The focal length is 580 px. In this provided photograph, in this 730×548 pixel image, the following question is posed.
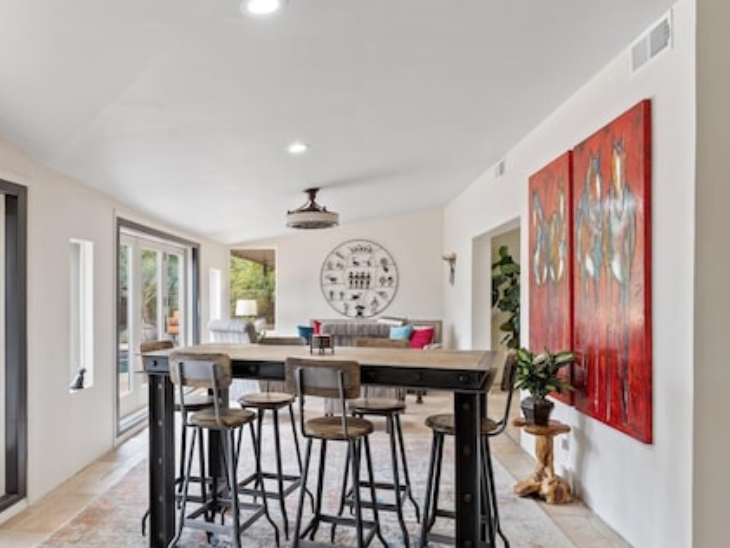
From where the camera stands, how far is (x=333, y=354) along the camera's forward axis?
10.4 ft

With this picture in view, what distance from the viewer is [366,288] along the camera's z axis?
10.2 m

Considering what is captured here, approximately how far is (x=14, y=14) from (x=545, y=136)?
3731mm

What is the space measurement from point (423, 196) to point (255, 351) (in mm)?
5476

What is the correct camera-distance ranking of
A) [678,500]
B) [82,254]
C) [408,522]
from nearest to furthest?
[678,500], [408,522], [82,254]

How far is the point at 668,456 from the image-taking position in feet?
9.37

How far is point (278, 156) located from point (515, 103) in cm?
185

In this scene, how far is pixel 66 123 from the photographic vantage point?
10.4 feet

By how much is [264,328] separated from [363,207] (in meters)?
3.19

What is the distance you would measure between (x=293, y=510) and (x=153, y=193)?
309 cm

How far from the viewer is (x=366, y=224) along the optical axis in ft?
33.3

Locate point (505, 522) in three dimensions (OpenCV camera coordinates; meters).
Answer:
(0.83, 1.49, 3.50)

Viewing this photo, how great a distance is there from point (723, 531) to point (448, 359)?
1.37 metres

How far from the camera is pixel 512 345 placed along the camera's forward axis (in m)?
7.90

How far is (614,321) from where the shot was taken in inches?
132

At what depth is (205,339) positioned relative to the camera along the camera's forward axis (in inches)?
334

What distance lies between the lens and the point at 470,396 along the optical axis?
2537 millimetres

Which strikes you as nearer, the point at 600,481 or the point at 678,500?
the point at 678,500

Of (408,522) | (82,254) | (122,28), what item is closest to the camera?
(122,28)

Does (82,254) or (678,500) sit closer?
(678,500)

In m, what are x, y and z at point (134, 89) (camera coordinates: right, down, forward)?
(-1.20, -0.96, 2.96)

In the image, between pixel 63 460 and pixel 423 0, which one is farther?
pixel 63 460

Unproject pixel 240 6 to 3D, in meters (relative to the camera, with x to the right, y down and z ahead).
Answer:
(-0.51, -1.07, 2.34)
